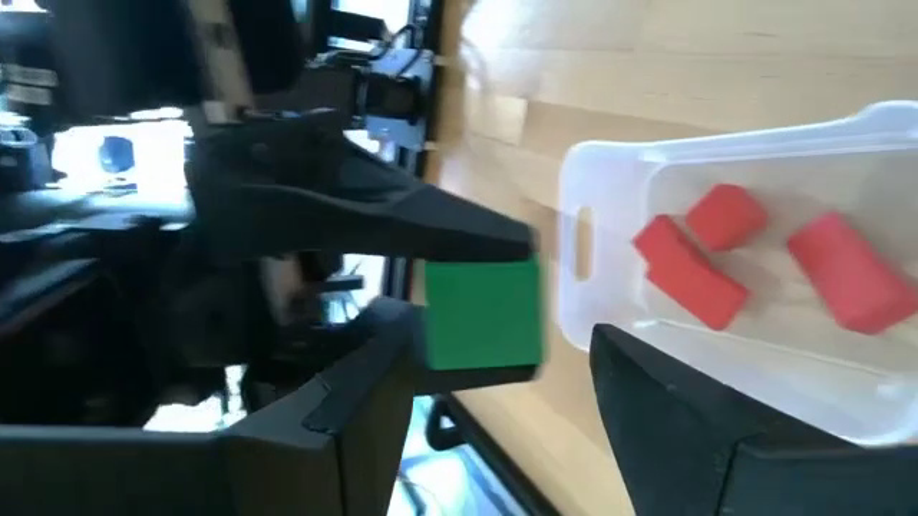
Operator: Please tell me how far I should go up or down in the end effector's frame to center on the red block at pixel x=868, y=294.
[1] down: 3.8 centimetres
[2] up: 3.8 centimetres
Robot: 1
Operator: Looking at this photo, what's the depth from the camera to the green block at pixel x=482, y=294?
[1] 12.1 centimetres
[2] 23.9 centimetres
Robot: 1
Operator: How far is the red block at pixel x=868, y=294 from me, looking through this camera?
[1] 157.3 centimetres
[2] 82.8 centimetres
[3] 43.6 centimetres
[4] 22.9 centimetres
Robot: 4
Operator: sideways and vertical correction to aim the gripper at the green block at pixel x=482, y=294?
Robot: Left: 0.5 centimetres / up: 0.6 centimetres.
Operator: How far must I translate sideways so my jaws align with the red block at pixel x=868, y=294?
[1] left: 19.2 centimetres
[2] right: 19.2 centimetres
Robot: 2
